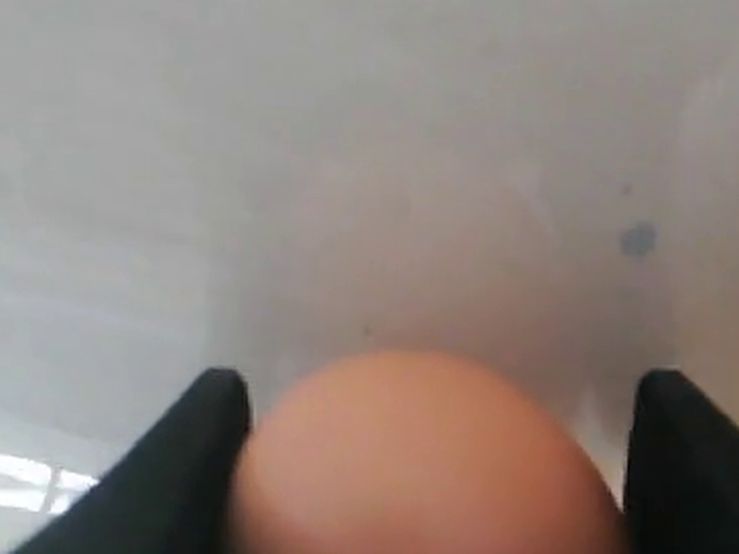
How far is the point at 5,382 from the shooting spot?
130mm

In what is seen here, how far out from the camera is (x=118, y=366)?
4.99 inches

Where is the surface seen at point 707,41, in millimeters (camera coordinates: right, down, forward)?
(33, -23, 94)

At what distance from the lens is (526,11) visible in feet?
0.310

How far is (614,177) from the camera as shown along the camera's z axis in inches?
4.15

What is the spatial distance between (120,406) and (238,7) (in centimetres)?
5.6

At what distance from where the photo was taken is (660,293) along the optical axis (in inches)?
4.49

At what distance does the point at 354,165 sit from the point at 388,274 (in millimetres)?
15

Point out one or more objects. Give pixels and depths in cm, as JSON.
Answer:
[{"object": "egg", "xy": [435, 526], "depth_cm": 9.3}]

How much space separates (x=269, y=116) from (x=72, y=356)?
0.137ft

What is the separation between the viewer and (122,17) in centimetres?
10.0

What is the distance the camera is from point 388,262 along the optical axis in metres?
0.115

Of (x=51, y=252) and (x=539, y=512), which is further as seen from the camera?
(x=51, y=252)

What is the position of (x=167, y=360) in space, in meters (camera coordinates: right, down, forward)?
(-0.024, 0.010, 0.126)

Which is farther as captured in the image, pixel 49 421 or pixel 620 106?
pixel 49 421

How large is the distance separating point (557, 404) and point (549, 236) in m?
0.025

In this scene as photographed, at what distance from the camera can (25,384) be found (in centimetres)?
13.0
